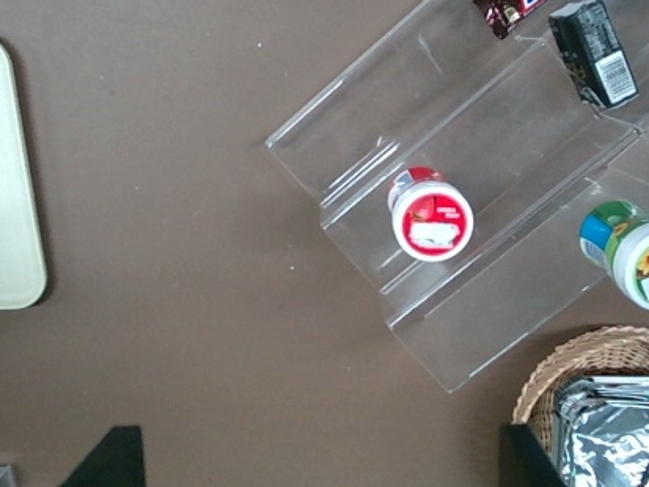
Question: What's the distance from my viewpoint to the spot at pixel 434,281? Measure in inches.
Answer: 20

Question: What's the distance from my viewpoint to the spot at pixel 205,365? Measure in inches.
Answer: 25

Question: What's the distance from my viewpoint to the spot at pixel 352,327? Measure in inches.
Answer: 24

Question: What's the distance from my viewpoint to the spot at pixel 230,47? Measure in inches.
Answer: 21

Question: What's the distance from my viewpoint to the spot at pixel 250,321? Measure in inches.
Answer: 24

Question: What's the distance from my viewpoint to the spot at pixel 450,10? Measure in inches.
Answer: 20

